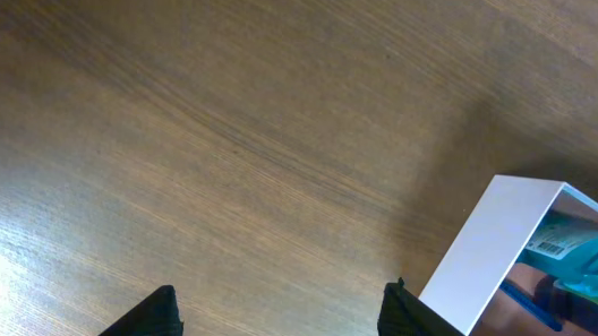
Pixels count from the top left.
Q1. what's the real distance the point at (112,225) to the point at (171,46)
Measure in millimetres.
A1. 196 mm.

Q2. For the point at (171,46) and the point at (590,100), which is farther from the camera?
A2. The point at (590,100).

Q3. distance camera the point at (112,225)
Measure in millimetres.
A3. 375 mm.

Q4. Give the depth of the point at (403,148) relative to the camera. Measure in millimetres.
A4. 410 mm.

Q5. From this vantage point, how far off is the point at (589,204) in millimetres?
A5. 337 mm.

Q6. Does the point at (231,188) sit beyond the 590 mm mark from the camera?
A6. No.

